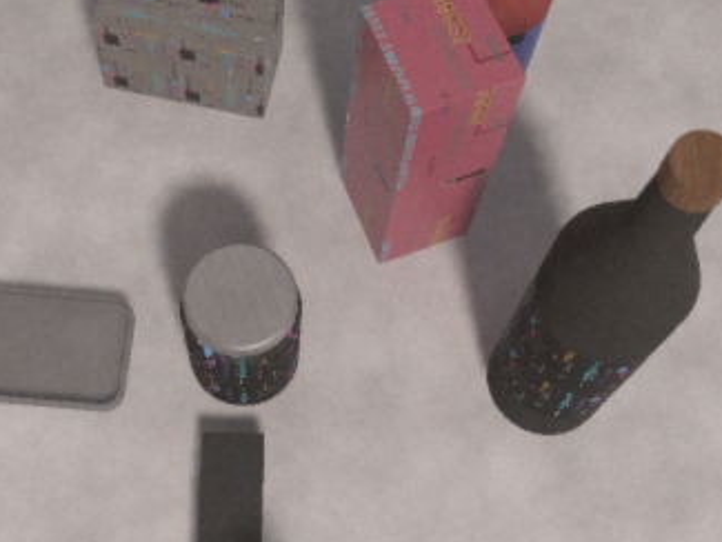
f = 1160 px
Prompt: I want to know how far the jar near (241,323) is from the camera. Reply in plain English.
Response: That's 64.5 centimetres.

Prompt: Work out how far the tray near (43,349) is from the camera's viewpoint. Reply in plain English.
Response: Approximately 74.2 centimetres.

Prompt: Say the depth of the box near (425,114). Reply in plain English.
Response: Around 60.7 centimetres.

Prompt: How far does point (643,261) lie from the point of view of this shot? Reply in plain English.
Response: 54.0 centimetres or so.

